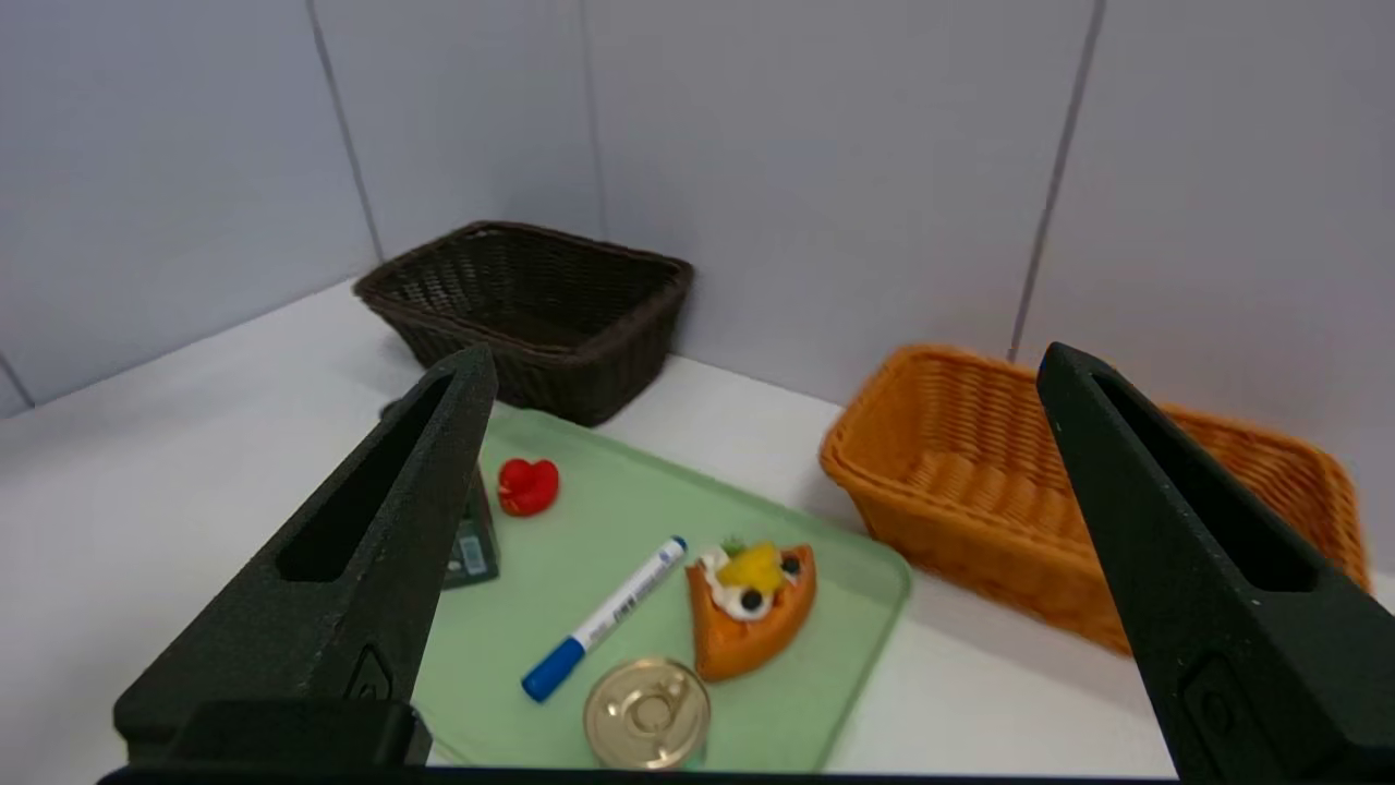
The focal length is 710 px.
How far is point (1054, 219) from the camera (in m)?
0.48
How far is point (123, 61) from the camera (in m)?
0.66
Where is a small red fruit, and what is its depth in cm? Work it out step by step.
Location: (529, 485)
Opposite edges: (528, 460), (528, 517)
Size in pixels = 517 - 460 = 57 px
Physical size ≈ 4.2 cm
Distance from the camera = focal length · physical size / size in pixels = 710 · 4.2 / 57 = 52.3 cm
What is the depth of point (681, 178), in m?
0.63
